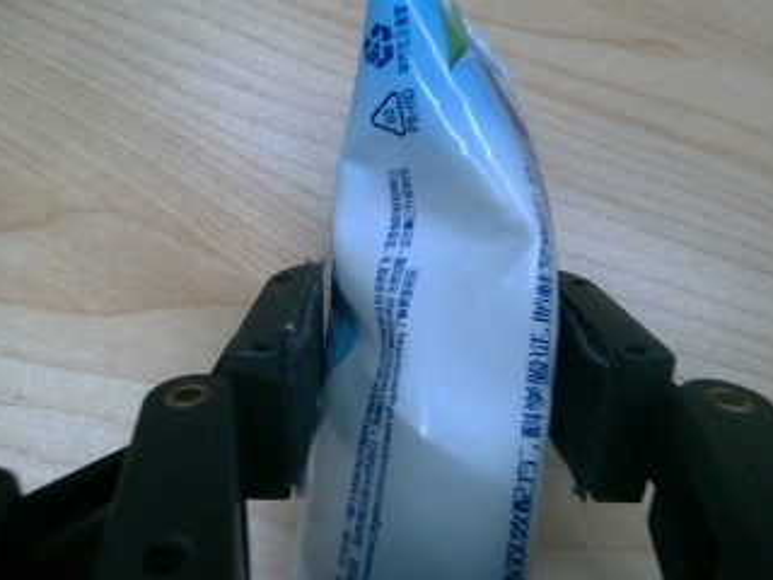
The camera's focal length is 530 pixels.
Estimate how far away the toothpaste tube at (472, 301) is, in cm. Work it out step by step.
Actual span ≈ 3.3 cm
Edges: (333, 285), (556, 311)
Span in the image = √((556 − 333)² + (311 − 285)²) = 225 px
Distance = focal length × actual span ÷ span in the image = 530 × 3.3 ÷ 225 = 7.8 cm
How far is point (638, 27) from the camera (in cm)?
13.0
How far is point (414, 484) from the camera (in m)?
0.07
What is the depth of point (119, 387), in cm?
11.2
